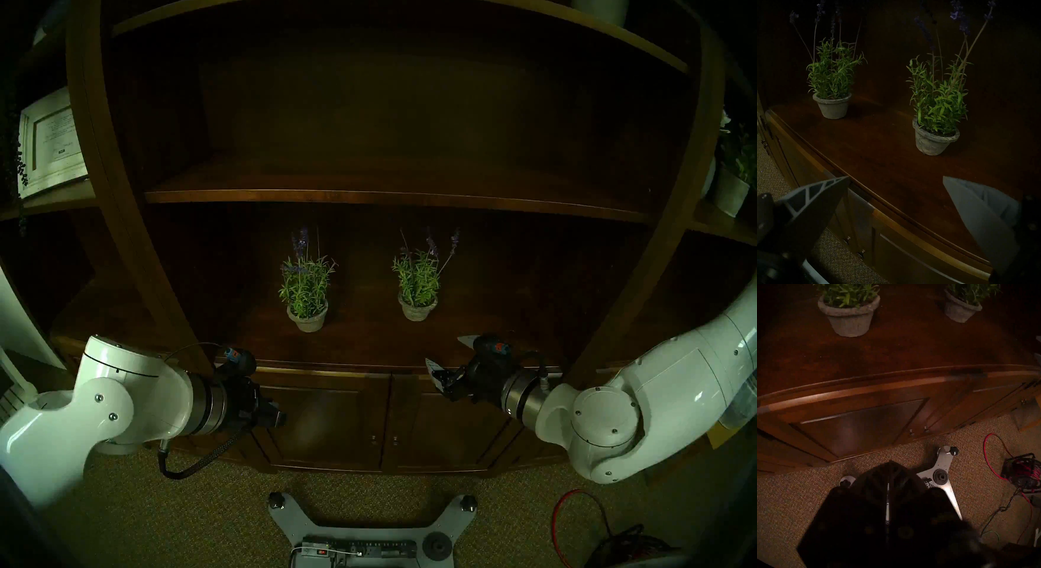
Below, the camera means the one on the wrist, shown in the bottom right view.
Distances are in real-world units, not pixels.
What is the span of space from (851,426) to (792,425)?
0.130 metres

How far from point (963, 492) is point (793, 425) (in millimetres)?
1090

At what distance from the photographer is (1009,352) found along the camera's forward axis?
1.096 feet

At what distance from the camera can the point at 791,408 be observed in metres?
0.185

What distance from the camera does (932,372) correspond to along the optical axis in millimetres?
248

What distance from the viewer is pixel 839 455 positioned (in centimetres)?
64.2

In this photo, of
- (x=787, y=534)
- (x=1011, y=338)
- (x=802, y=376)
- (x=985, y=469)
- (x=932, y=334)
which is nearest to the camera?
(x=802, y=376)

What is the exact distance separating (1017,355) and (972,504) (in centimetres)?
99.2

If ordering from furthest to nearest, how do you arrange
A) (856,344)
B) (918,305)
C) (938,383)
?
(918,305), (938,383), (856,344)

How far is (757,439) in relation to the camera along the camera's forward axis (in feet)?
0.732

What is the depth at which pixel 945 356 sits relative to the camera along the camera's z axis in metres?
0.261

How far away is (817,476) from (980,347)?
3.256 ft

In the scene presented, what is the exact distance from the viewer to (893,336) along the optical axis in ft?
0.824

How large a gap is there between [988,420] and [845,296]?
1399 mm

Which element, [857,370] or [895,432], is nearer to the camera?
[857,370]

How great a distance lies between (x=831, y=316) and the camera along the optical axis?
18.3 cm

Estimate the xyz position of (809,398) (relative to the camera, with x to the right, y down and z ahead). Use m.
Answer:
(-0.130, -0.040, 0.186)

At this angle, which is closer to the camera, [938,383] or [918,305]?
[938,383]

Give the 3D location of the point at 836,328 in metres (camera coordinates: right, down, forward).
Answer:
(-0.104, -0.166, 0.208)

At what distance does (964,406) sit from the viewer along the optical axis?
480 mm

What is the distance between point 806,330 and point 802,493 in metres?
0.901

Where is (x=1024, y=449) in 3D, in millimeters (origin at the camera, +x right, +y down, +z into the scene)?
(1232, 225, 1225)

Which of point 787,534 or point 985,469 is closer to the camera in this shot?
point 787,534
